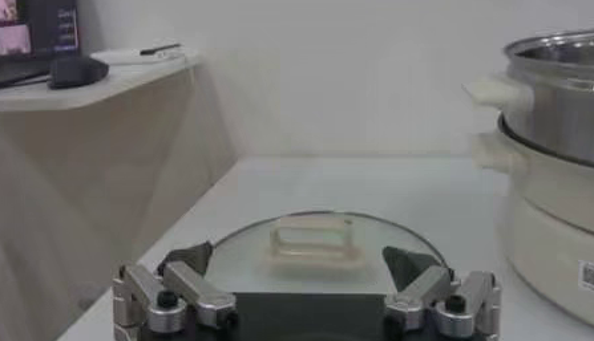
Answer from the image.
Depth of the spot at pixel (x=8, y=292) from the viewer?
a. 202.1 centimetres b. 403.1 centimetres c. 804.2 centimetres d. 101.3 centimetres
d

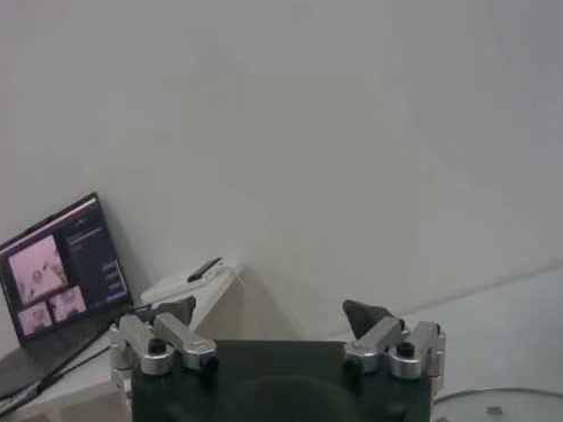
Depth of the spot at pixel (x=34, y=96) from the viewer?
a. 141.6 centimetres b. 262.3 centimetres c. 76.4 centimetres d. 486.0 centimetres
c

